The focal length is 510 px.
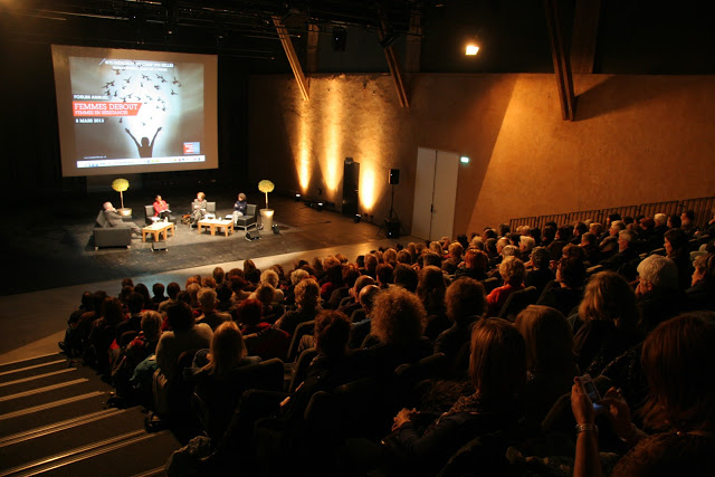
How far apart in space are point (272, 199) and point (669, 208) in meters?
12.5

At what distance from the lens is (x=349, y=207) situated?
15516mm

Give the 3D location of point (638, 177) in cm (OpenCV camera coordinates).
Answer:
(466, -102, 849)

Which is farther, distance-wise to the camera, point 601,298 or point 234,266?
point 234,266

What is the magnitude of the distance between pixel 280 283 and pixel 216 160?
399 inches

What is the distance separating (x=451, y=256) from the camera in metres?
5.78

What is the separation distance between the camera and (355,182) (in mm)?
15164

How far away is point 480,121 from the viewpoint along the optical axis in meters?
11.1

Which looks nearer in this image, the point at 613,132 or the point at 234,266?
the point at 613,132

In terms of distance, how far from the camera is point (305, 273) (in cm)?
543

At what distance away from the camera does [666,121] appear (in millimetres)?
8062

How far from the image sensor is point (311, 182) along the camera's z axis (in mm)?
17188

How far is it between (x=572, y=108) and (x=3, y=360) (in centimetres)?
963

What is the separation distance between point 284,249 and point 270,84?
871cm

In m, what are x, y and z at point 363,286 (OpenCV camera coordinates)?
(0.05, 0.39, 4.20)

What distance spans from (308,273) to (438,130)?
7.42m

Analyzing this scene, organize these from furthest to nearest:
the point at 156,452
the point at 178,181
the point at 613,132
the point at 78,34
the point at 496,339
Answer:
the point at 178,181 → the point at 78,34 → the point at 613,132 → the point at 156,452 → the point at 496,339

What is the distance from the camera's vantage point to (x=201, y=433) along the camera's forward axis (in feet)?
11.5

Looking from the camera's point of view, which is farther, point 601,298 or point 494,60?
point 494,60

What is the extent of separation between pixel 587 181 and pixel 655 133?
137cm

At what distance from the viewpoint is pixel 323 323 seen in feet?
8.34

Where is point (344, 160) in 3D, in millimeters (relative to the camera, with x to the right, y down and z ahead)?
(-389, -2370, 15500)

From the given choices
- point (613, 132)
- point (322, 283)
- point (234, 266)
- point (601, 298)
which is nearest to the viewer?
point (601, 298)
